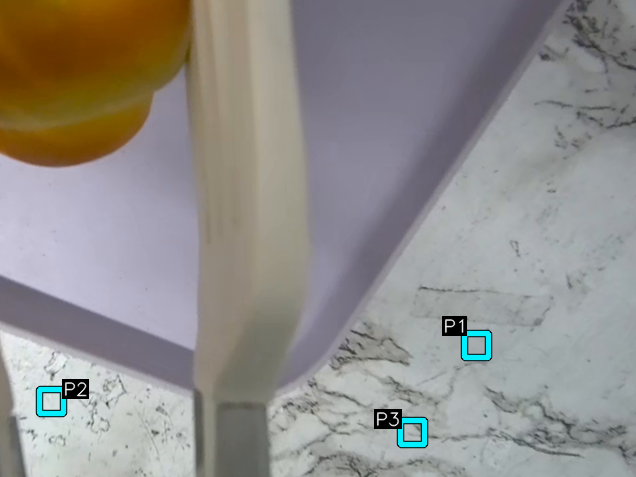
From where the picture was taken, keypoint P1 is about 0.240 metres away.
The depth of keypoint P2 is 0.171 metres.
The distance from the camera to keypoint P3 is 0.247 metres.
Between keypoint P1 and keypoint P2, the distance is 0.162 metres.
